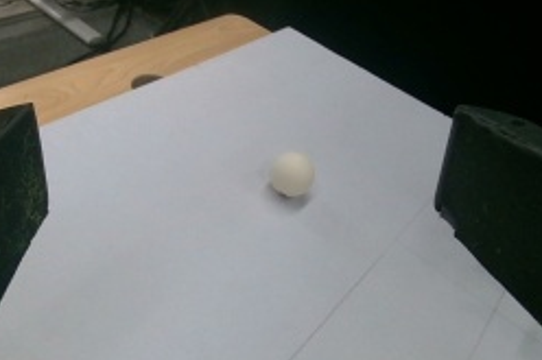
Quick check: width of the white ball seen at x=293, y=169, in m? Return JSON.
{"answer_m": 0.038}
